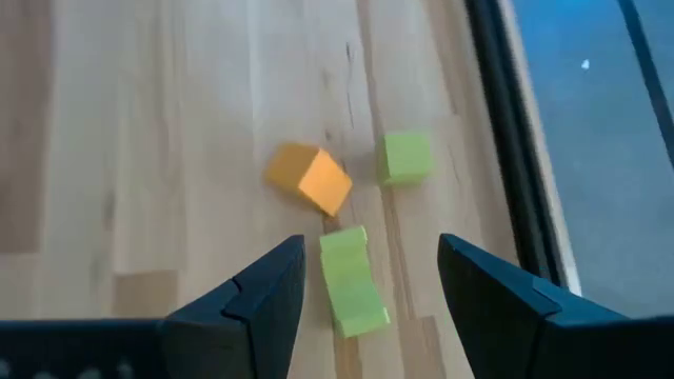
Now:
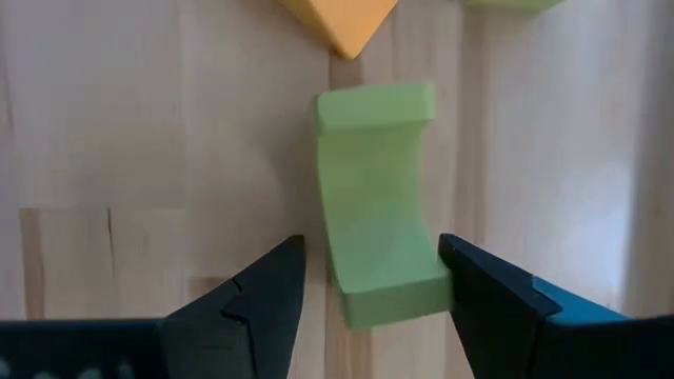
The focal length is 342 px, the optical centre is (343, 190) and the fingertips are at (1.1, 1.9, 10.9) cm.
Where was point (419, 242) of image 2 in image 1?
[373, 295]
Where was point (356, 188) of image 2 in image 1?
[340, 275]
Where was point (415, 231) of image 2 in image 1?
[371, 291]
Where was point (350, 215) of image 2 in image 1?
[338, 286]
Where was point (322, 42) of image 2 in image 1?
[317, 211]
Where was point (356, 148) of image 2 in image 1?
[338, 257]
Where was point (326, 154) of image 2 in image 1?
[325, 261]
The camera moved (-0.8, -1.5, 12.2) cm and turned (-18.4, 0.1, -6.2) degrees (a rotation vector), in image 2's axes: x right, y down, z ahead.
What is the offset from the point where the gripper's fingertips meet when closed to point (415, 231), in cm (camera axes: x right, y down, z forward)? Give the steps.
Same point in image 1: (371, 291)
Lens distortion: small
With the camera's turn undone = (371, 291) rotated by (18.4, -0.1, 6.2) degrees = (364, 181)
Parallax in x = 364 - 415 = -51 px
Pixels from centre = 364 - 343 = 21 px
Depth = (focal length * move right - pixels from centre * move ahead) / parallax = (342 * (-0.8) - 21 * 12.2) / (-51) = (-273.6 - 256.2) / (-51) = -529.8 / (-51) = 10.4 cm
Right of the camera = (x - centre x) * depth / focal length = (415 - 343) * 10.4 / 342 = 2.2 cm
Down from the camera = (y - centre y) * depth / focal length = (231 - 190) * 10.4 / 342 = 1.2 cm
From the fingertips = (right, down, depth) - fingertips = (2.2, 1.2, 10.4) - (1.1, 1.9, 10.9) = (1.1, -0.7, -0.5) cm
Would the fingertips close on that exact spot? yes
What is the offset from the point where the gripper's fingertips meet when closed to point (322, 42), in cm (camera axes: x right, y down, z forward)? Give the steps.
Same point in image 1: (317, 211)
Lens distortion: small
With the camera's turn undone = (317, 211) rotated by (18.4, -0.1, 6.2) degrees = (319, 96)
Parallax in y = 96 - 42 = 54 px
Pixels from centre = 96 - 190 = -94 px
Depth = (focal length * move down - pixels from centre * move ahead) / parallax = (342 * (-1.5) - (-94) * 12.2) / 54 = (-513 - (-1146.8)) / 54 = 633.8 / 54 = 11.7 cm
Right of the camera = (x - centre x) * depth / focal length = (322 - 343) * 11.7 / 342 = -0.7 cm
Down from the camera = (y - centre y) * depth / focal length = (42 - 190) * 11.7 / 342 = -5.1 cm
From the fingertips = (right, down, depth) - fingertips = (-0.7, -5.1, 11.7) - (1.1, 1.9, 10.9) = (-1.8, -7.0, 0.8) cm
Would the fingertips close on that exact spot? no
